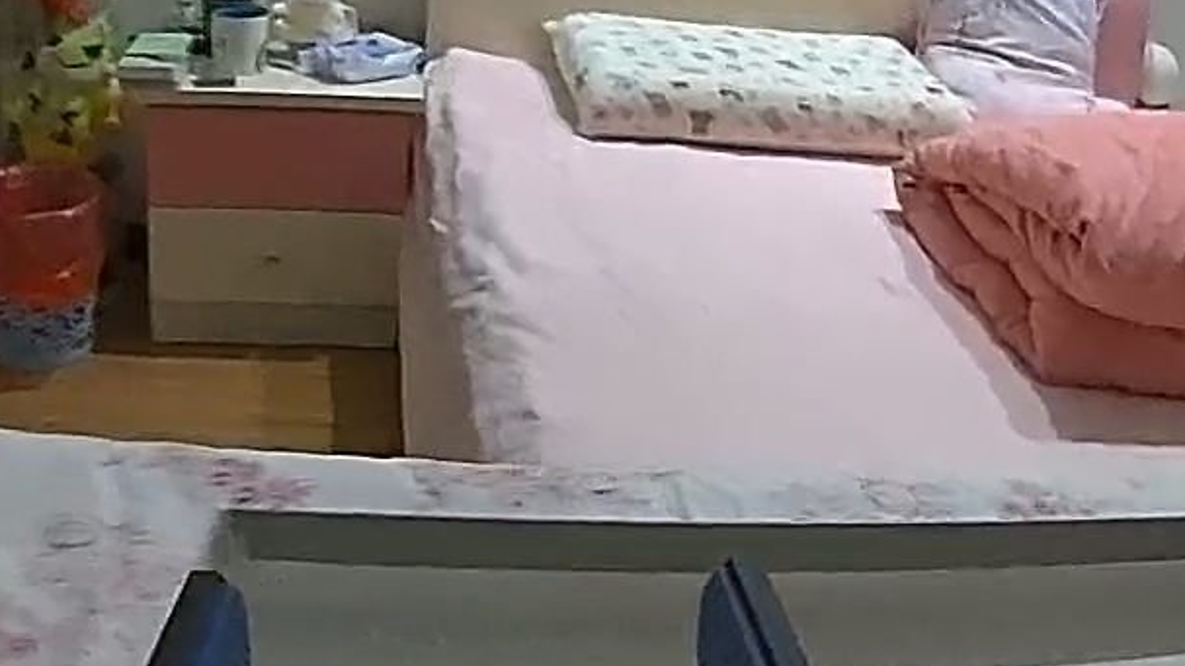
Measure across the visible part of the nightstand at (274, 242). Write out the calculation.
True span ≈ 47.4 cm
Edges: (272, 345), (278, 71)
Span in the image = √((278 − 272)² + (345 − 71)²) = 274 px
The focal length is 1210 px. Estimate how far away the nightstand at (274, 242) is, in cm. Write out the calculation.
Distance = focal length × true span ÷ span in the image = 1210 × 47.4 ÷ 274 = 209.3 cm
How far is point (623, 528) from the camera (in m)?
0.305
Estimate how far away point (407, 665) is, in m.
0.293
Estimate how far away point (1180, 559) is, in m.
0.323
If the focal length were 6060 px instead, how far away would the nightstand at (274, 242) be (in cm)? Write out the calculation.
Distance = focal length × true span ÷ span in the image = 6060 × 47.4 ÷ 274 = 1048.3 cm
